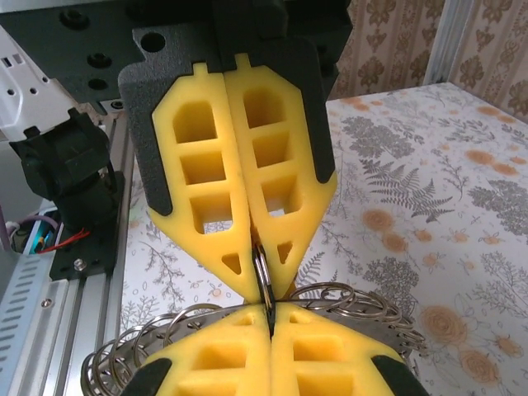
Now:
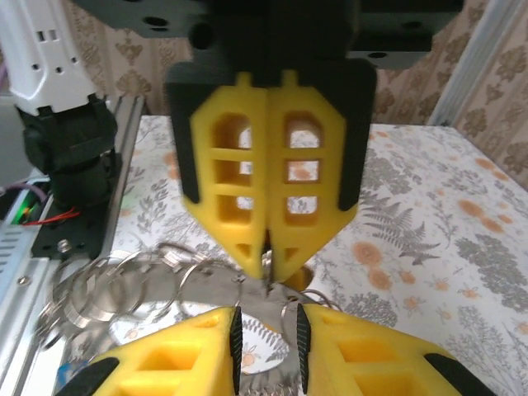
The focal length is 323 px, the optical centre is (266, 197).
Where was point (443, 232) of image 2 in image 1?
[454, 185]
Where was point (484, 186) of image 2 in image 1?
[491, 132]
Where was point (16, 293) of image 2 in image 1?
[41, 316]
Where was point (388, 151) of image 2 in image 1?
[385, 118]
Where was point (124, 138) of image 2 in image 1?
[123, 156]
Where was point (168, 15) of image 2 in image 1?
moved
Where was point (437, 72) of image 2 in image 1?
[421, 29]
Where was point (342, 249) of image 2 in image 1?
[352, 220]
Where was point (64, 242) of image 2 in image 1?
[79, 261]
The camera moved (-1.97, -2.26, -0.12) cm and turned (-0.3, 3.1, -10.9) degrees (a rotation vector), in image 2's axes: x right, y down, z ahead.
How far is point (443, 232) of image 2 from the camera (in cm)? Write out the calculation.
Same point in image 1: (454, 185)
Lens distortion: small
With the camera's turn undone = (454, 185) rotated by (0.3, -3.1, 10.9) degrees = (430, 217)
Shift in y = 217 - 232 = -15 px
Pixels from centre = 217 - 197 = 20 px
Depth = (focal length × move down - pixels from centre × move ahead) / shift = (323 × (-2.26) - 20 × (-0.12)) / (-15) = (-729.98 - (-2.4)) / (-15) = -727.58 / (-15) = 48.5 cm
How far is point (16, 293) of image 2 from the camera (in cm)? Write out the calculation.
Same point in image 1: (41, 316)
Lens distortion: small
With the camera's turn undone = (41, 316) rotated by (0.3, -3.1, 10.9) degrees = (-5, 271)
Shift in y = 271 - 293 = -22 px
Pixels from centre = 271 - 197 = 74 px
Depth = (focal length × move down - pixels from centre × move ahead) / shift = (323 × (-2.26) - 74 × (-0.12)) / (-22) = (-729.98 - (-8.88)) / (-22) = -721.1 / (-22) = 32.8 cm
